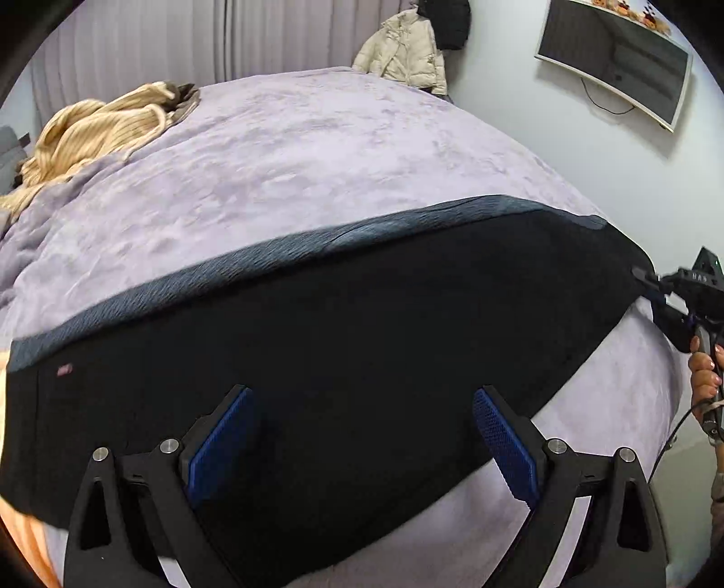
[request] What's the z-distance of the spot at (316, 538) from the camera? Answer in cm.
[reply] 10.6 cm
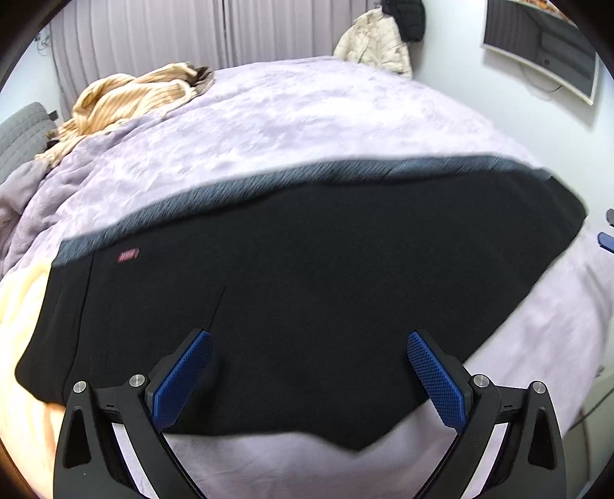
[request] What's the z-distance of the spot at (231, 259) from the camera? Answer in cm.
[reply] 16.1 cm
